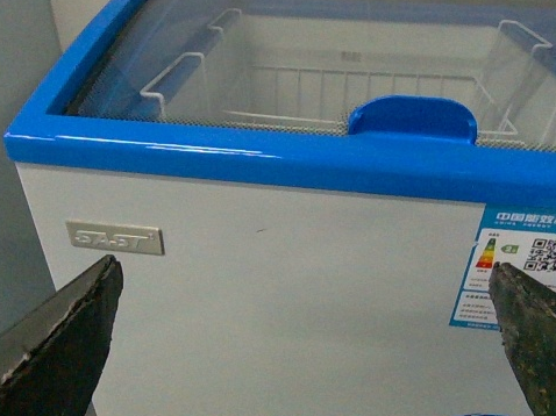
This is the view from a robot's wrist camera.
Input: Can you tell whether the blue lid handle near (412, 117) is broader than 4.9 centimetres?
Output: no
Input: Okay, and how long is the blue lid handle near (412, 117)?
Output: Lengthwise, the blue lid handle near (412, 117) comes in at around 7.4 centimetres.
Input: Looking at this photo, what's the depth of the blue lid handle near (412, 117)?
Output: The image puts the blue lid handle near (412, 117) at a depth of 28.3 centimetres.
